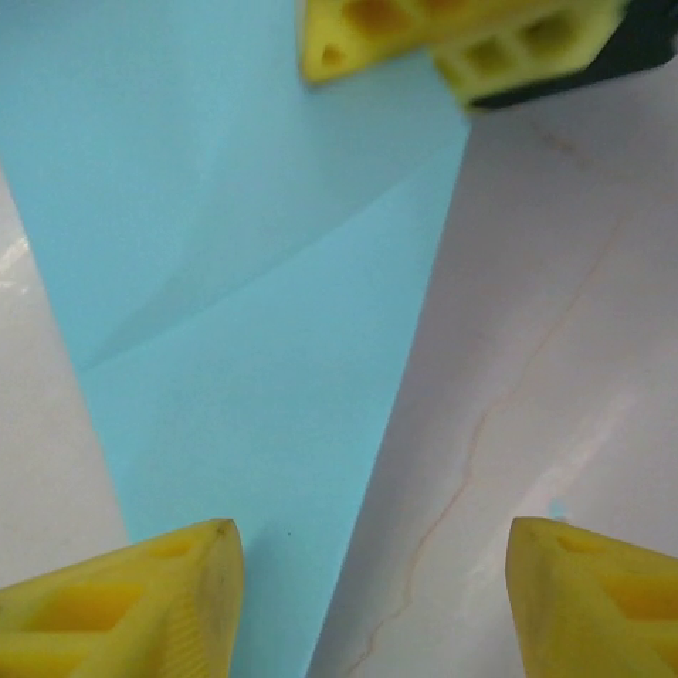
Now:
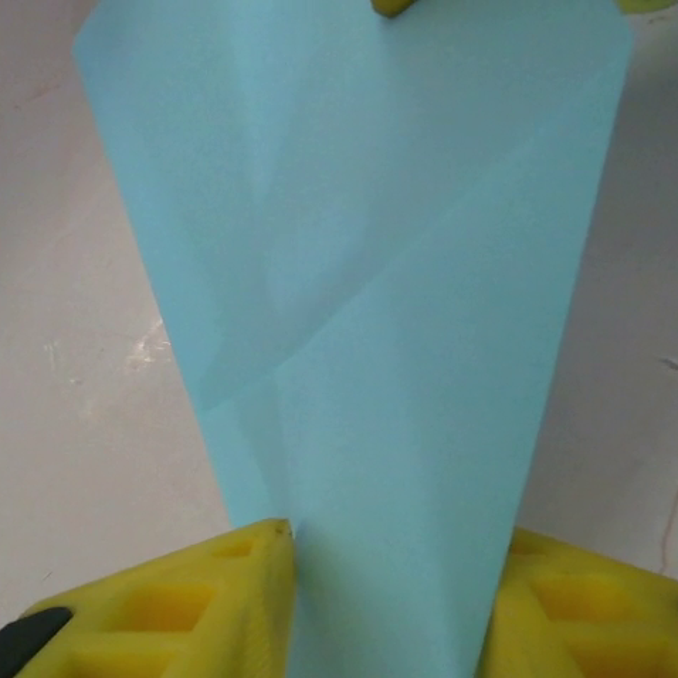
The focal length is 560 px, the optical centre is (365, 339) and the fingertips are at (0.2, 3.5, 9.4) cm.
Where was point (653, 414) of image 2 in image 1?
[464, 372]
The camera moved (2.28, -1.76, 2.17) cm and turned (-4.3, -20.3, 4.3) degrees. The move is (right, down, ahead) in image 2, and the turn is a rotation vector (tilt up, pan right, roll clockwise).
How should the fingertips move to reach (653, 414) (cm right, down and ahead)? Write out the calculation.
Same point in image 1: (464, 372)
Lens distortion: small
Without the rotation = (464, 372) rotated by (4.3, 20.3, -4.3) degrees = (693, 314)
Disparity in y = 314 − 414 = -100 px
Pixels from centre = 314 − 339 = -25 px
Depth = (focal length × move down − pixels from centre × move ahead) / disparity = (560 × (-1.76) − (-25) × 2.17) / (-100) = (-985.6 − (-54.25)) / (-100) = -931.35 / (-100) = 9.3 cm
Right of the camera = (x − centre x) × depth / focal length = (653 − 365) × 9.3 / 560 = 4.8 cm
Down from the camera = (y − centre y) × depth / focal length = (414 − 339) × 9.3 / 560 = 1.2 cm
From the fingertips = (right, down, depth) − fingertips = (4.8, 1.2, 9.3) − (0.2, 3.5, 9.4) = (4.6, -2.3, -0.1) cm
Between the fingers? no
